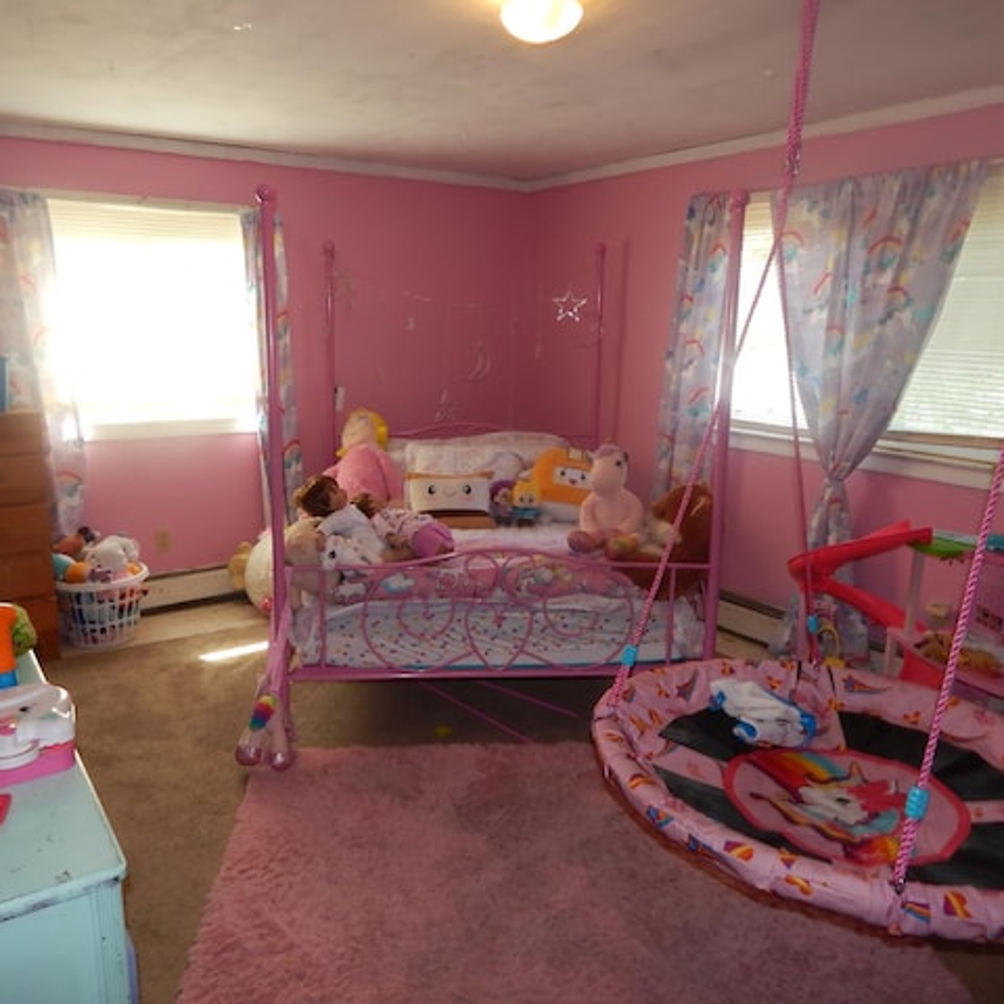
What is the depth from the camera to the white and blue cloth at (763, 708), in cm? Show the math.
Edges: (709, 686), (812, 740)
Physical span across the view ~ 30.3 cm
Apparent span = sqrt((812 - 709)**2 + (740 - 686)**2) = 116 px
Focal length ~ 840 px
Distance = focal length * physical span / apparent span = 840 * 30.3 / 116 = 219.4 cm
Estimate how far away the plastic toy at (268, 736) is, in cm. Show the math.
Edges: (265, 693), (265, 766)
Physical span across the view ~ 24.5 cm
Apparent span = 766 - 693 = 73 px
Distance = focal length * physical span / apparent span = 840 * 24.5 / 73 = 281.9 cm
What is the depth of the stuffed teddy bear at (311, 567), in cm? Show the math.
Edges: (299, 518), (312, 602)
Physical span across the view ~ 29.1 cm
Apparent span = sqrt((312 - 299)**2 + (602 - 518)**2) = 85 px
Distance = focal length * physical span / apparent span = 840 * 29.1 / 85 = 287.6 cm
